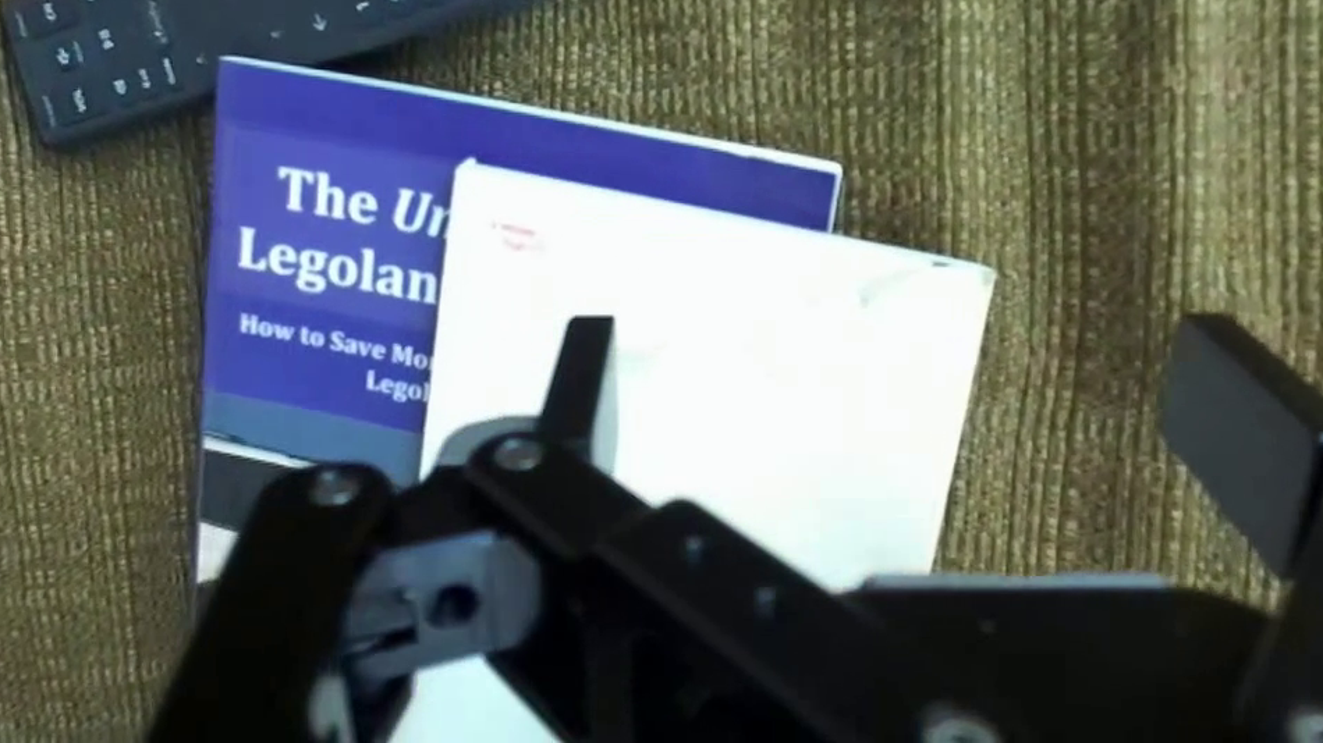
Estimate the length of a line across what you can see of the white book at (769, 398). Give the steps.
Physical size ≈ 12.7 cm
Opposite edges: (437, 331), (958, 437)
Size in pixels = √((958 − 437)² + (437 − 331)²) = 532 px
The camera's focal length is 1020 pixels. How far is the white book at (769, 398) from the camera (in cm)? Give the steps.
Depth = focal length × physical size ÷ size in pixels = 1020 × 12.7 ÷ 532 = 24.3 cm
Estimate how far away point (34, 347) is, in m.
0.304
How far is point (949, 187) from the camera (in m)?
0.225
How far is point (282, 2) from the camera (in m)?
0.254
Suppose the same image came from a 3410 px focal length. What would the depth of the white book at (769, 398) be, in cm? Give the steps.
Depth = focal length × physical size ÷ size in pixels = 3410 × 12.7 ÷ 532 = 81.4 cm
